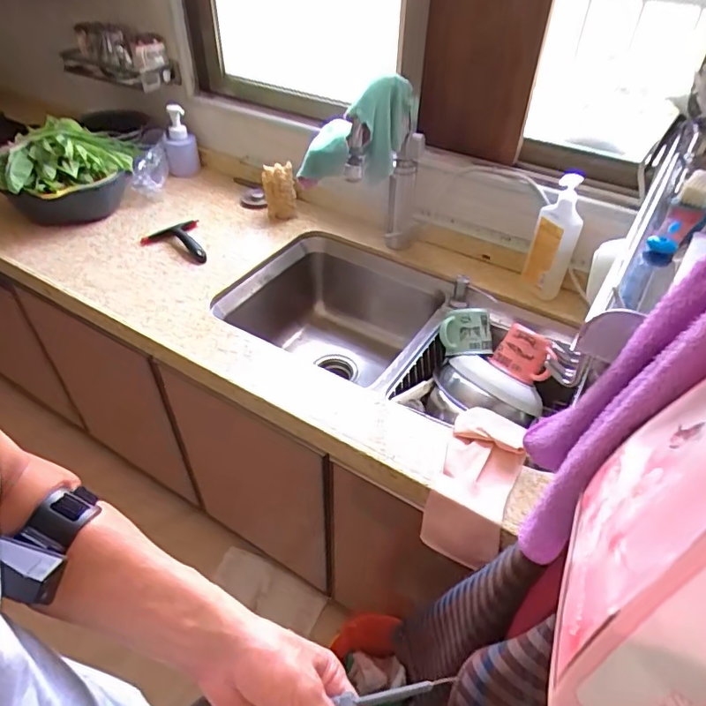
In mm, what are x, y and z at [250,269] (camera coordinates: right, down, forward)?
(-226, -183, 1134)

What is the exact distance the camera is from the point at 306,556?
1.274 m

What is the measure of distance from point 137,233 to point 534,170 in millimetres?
877

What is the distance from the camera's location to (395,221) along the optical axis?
110.9 centimetres

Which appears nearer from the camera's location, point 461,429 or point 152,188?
point 461,429

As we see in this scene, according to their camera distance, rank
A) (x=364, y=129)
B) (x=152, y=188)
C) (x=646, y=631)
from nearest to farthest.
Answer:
(x=646, y=631)
(x=364, y=129)
(x=152, y=188)

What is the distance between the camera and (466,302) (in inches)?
42.18

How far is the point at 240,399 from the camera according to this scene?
34.56 inches

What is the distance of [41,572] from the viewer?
1.125ft

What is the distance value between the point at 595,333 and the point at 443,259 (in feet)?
2.518

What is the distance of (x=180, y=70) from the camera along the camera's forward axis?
135.7 cm

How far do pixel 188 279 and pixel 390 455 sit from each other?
599mm

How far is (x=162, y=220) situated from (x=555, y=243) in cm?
90.7

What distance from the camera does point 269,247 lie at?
117.0 centimetres

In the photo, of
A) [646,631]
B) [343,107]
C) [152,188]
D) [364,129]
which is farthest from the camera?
[152,188]

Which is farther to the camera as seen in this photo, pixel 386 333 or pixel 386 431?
pixel 386 333

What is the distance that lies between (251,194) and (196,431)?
625mm

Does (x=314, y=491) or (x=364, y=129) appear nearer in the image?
(x=364, y=129)

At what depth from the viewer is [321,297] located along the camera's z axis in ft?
4.265

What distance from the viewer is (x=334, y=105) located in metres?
1.149

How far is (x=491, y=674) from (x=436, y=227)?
0.860 metres

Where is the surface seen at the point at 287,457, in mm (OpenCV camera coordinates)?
(-154, 244, 1205)

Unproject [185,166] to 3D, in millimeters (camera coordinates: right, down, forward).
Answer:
(-469, -524, 1448)
